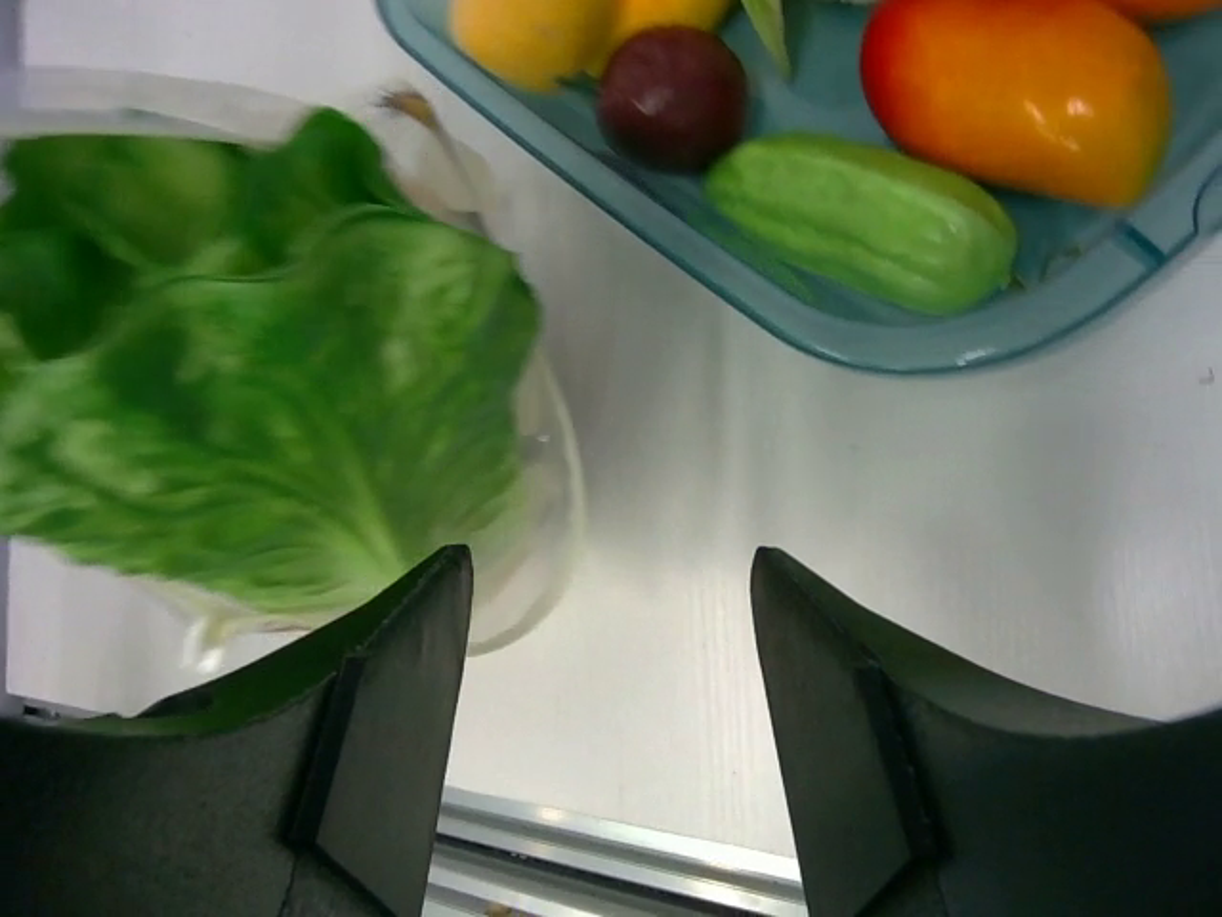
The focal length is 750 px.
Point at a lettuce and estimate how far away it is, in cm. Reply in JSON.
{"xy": [264, 421], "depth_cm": 14.1}
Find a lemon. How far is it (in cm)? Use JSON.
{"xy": [531, 42], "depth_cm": 28.6}
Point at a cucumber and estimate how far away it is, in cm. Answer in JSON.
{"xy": [860, 214], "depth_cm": 25.9}
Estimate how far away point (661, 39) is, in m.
0.289
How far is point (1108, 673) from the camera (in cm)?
25.8
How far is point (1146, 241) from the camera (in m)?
0.195
